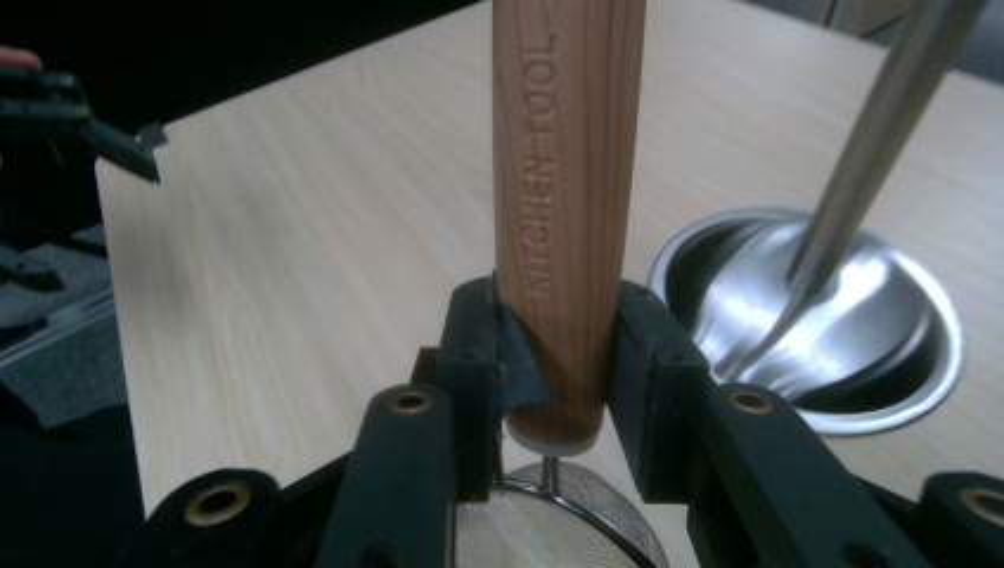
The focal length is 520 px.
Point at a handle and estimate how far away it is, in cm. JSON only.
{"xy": [567, 48], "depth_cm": 6.9}
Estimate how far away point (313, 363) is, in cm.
28.5
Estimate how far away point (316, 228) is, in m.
0.357
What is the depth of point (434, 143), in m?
0.405
